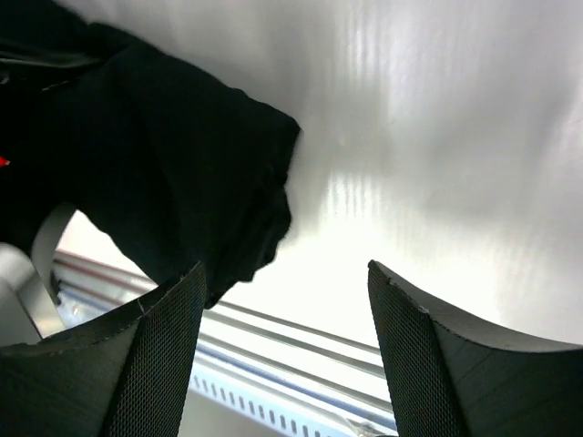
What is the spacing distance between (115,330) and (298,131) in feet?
0.430

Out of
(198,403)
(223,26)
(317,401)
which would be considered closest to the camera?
(223,26)

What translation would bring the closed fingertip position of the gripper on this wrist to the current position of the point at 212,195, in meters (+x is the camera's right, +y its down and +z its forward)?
(-0.037, -0.033, 0.031)

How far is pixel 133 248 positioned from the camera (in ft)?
0.615

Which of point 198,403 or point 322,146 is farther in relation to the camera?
point 198,403

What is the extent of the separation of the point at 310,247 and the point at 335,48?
107 mm

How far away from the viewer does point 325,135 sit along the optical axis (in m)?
0.176

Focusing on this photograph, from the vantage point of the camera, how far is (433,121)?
0.490ft

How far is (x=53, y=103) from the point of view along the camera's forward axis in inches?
6.83

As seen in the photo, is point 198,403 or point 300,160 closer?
point 300,160

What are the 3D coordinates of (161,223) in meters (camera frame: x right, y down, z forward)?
(-0.066, 0.002, 0.184)

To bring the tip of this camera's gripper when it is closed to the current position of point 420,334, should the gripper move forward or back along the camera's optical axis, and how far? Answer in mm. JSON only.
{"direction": "back", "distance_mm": 60}

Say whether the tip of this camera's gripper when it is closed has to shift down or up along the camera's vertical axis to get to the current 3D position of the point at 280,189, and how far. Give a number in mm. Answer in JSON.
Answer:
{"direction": "up", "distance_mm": 37}

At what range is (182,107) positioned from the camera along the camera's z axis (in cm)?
17.6

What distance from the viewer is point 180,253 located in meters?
0.188

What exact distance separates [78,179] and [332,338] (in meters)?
0.177

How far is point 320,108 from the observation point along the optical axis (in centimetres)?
17.2

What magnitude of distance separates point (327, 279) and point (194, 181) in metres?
0.097

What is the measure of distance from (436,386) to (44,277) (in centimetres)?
16.2

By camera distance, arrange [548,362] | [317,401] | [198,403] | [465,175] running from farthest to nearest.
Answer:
[198,403] → [317,401] → [465,175] → [548,362]

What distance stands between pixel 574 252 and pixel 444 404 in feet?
0.366

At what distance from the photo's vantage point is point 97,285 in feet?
1.231

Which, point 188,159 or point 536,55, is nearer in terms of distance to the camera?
point 536,55

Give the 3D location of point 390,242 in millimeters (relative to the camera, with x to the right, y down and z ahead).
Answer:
(52, 12, 184)

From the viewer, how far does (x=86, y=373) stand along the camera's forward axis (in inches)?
2.43

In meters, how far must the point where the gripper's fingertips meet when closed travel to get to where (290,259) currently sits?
0.074

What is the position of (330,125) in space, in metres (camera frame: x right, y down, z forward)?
(0.020, -0.046, 0.173)
